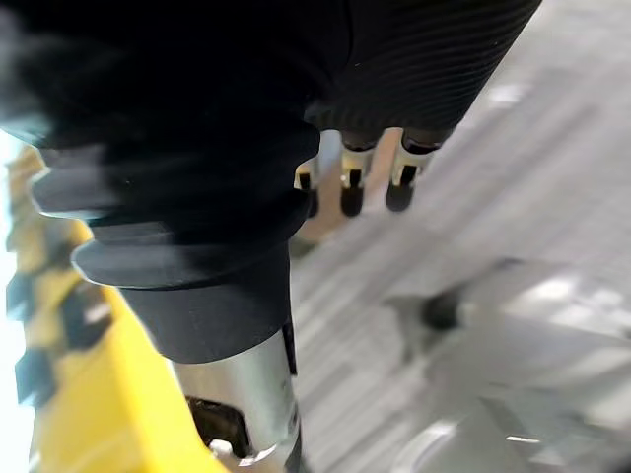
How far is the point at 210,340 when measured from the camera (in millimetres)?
82

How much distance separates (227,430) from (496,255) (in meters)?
0.51

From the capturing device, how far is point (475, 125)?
20.60 inches

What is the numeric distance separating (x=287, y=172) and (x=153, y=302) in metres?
0.04

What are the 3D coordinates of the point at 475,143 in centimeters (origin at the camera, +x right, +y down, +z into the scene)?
(29.5, -18.4, 51.9)

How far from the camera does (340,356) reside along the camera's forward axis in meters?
0.57

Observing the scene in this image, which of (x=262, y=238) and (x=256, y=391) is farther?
(x=256, y=391)

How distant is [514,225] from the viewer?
47.7 cm

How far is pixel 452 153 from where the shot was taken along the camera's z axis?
53.3cm

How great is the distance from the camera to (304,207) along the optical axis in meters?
0.07

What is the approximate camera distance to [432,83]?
63 millimetres

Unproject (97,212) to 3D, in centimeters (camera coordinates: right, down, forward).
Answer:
(-4.0, -0.7, 5.7)

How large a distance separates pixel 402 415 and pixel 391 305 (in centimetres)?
18.6

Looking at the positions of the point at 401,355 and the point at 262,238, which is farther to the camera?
the point at 401,355

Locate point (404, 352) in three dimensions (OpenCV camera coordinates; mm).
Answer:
(173, 184, 526)

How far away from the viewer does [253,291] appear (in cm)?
7.8

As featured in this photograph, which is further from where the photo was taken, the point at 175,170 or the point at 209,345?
the point at 209,345

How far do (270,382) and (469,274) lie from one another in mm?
486

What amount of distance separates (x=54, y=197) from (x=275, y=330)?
0.06 metres

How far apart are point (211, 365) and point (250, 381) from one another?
0.01 meters

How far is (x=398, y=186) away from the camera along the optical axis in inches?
7.42

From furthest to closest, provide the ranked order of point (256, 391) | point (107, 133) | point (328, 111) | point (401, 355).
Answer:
point (401, 355) > point (256, 391) > point (328, 111) > point (107, 133)

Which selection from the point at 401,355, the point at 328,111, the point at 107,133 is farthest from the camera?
the point at 401,355
